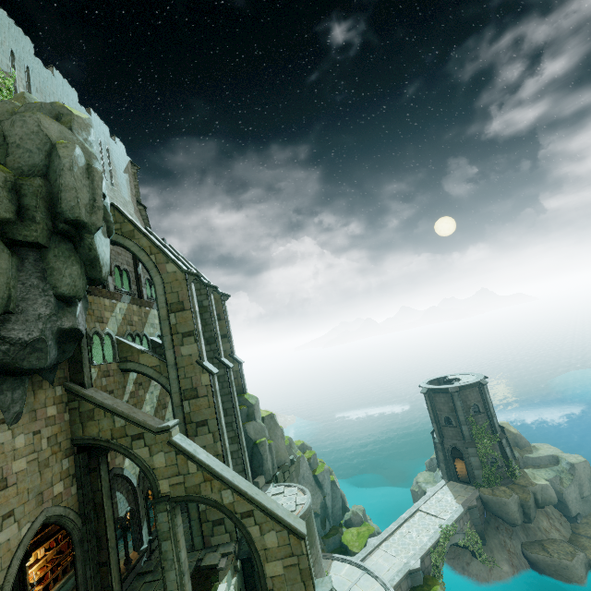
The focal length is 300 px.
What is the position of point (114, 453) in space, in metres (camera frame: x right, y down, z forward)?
(-9.78, 8.53, 15.92)

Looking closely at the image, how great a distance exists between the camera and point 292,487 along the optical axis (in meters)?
21.6

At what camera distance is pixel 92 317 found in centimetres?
1661

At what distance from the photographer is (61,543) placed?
15.4 m

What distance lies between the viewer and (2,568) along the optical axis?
963 cm

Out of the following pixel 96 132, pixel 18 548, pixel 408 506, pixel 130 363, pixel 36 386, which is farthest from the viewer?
pixel 408 506

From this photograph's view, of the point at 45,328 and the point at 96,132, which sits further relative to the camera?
the point at 96,132

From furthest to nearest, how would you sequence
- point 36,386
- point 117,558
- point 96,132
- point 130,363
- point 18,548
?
point 96,132 > point 130,363 > point 117,558 > point 36,386 > point 18,548

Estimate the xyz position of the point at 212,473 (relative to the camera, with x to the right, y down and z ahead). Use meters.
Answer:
(-3.64, 7.84, 13.03)

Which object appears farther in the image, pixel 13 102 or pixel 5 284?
pixel 13 102

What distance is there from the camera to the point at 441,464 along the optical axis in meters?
32.5

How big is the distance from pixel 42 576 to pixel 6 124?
21.1 m

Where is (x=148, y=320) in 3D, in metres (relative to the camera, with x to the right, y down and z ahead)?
(-11.38, 1.96, 22.83)

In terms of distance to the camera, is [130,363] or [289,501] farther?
[289,501]

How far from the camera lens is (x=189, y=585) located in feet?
42.1

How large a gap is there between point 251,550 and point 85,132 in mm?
20613

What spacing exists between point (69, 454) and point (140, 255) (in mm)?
11295

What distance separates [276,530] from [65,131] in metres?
19.8

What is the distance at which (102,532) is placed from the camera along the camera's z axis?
13.0 metres

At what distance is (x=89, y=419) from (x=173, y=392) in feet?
15.3

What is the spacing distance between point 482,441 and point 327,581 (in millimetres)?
25079

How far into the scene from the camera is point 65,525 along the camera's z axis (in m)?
12.3

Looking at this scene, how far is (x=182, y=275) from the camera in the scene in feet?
61.8
